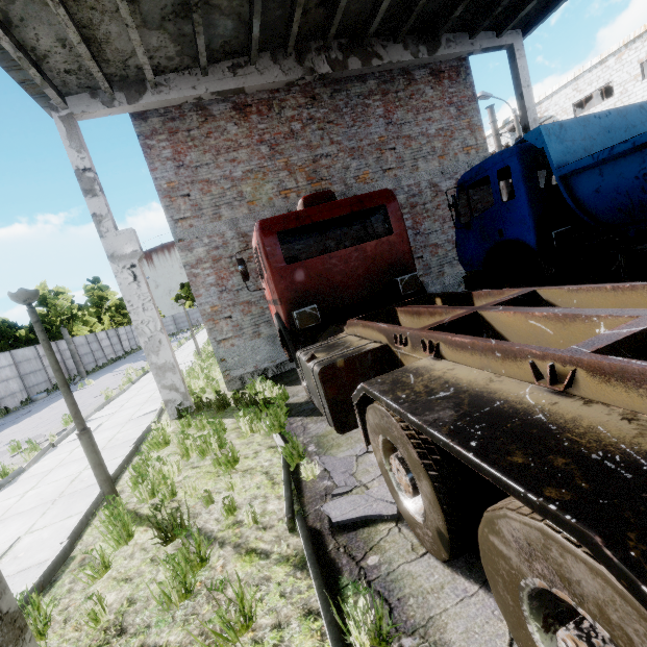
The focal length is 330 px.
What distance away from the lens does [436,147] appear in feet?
35.8

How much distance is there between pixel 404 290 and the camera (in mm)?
6419

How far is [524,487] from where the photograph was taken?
1.23 meters

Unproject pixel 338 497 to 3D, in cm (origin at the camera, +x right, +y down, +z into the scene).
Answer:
(16, 195, 372)

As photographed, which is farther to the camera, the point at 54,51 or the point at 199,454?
the point at 54,51

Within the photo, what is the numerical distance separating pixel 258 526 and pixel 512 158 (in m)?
7.35

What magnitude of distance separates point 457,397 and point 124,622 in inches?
138

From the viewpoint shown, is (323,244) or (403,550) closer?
(403,550)

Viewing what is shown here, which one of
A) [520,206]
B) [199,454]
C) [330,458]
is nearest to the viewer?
[330,458]

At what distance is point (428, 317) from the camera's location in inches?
158

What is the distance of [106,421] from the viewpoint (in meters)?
10.6

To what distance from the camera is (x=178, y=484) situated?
201 inches

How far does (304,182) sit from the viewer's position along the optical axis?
9903mm

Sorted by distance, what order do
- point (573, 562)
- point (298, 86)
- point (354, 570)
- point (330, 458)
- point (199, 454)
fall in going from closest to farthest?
point (573, 562) < point (354, 570) < point (330, 458) < point (199, 454) < point (298, 86)

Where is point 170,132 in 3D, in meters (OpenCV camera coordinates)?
(-4.09, -5.09, 8.93)

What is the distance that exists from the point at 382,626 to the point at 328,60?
11457mm

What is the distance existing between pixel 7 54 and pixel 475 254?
10247 millimetres

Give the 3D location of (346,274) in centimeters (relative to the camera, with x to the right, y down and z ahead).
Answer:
(44, -93, 634)

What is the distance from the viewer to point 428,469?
7.23ft

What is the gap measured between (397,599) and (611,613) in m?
1.78

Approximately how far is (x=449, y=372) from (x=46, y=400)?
2647cm

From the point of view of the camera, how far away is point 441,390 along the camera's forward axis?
7.33 feet

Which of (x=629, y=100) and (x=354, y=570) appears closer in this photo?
(x=354, y=570)
